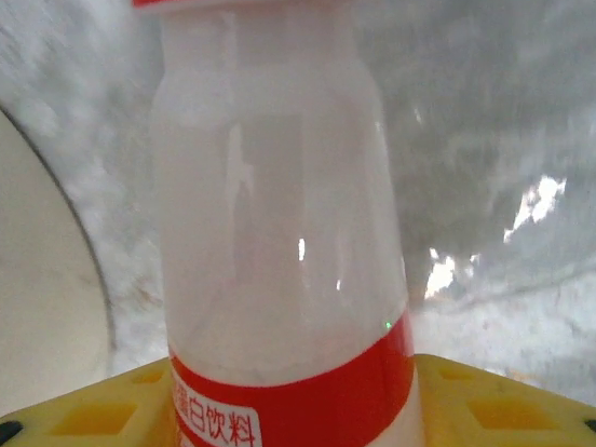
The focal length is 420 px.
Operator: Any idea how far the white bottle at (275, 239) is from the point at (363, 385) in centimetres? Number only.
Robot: 2.6
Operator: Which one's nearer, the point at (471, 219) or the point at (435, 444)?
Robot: point at (435, 444)
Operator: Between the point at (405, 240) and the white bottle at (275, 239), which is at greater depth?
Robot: point at (405, 240)
